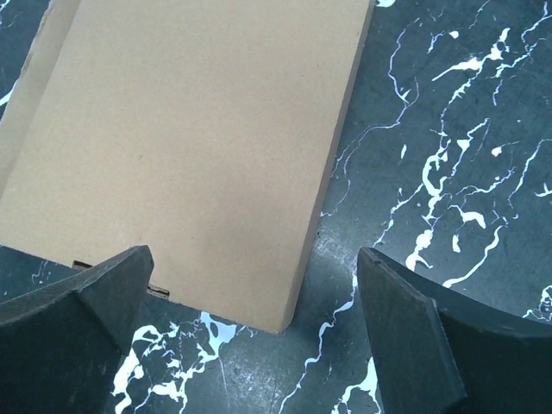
[request] Distance, the surface at x=242, y=358 to the box located at x=180, y=147? A rough figure will do. Reply in plain English.
[reply] The real-world distance between the surface at x=242, y=358 and the box located at x=180, y=147 is approximately 14 cm.
[request] Distance of the box located at x=180, y=147 from the lens? A rough figure will do. Reply in plain English.
[reply] Looking through the camera, the box located at x=180, y=147 is about 21 cm away.
[request] Which would the camera see as farther away: the surface at x=0, y=77 or the surface at x=242, y=358? Reply in plain English.
[reply] For the surface at x=0, y=77 versus the surface at x=242, y=358, the deeper object is the surface at x=0, y=77.
[request] Depth to the surface at x=398, y=21, please. A rough figure will do. Reply in plain English.
[reply] The image puts the surface at x=398, y=21 at a depth of 28 cm.
[request] Using depth, how far is the surface at x=222, y=337 from the surface at x=0, y=77? A rough figure will do. Reply in plain English.
[reply] The surface at x=222, y=337 and the surface at x=0, y=77 are 29 cm apart.
[request] Depth reading at the surface at x=374, y=154? A rough figure will do. Reply in plain English.
[reply] Measured from the camera, the surface at x=374, y=154 is 26 cm away.
[request] what's the real distance the surface at x=374, y=154 to the surface at x=11, y=187
A rough figure will do. Reply in plain English.
[reply] distance from the surface at x=374, y=154 to the surface at x=11, y=187 is roughly 23 cm
